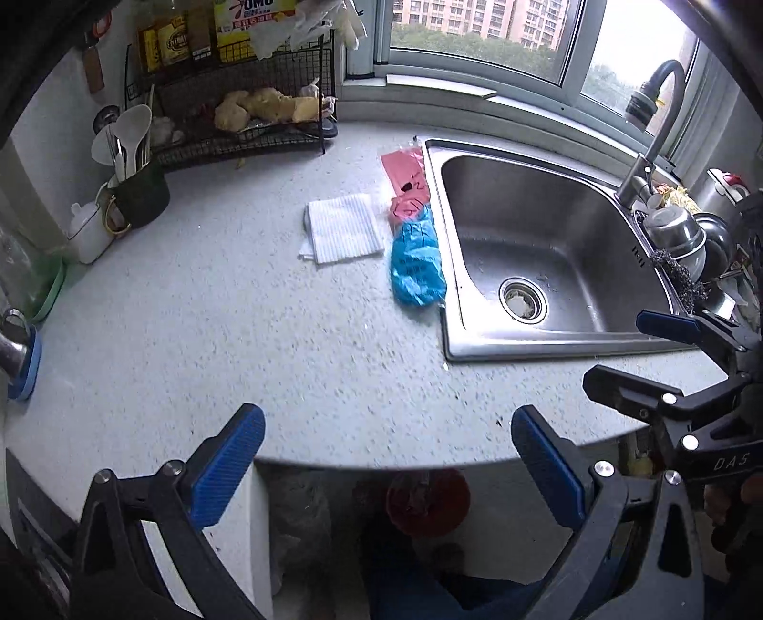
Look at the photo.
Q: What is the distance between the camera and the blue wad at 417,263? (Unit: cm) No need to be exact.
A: 26cm
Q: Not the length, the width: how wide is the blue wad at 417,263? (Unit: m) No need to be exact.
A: 0.05m
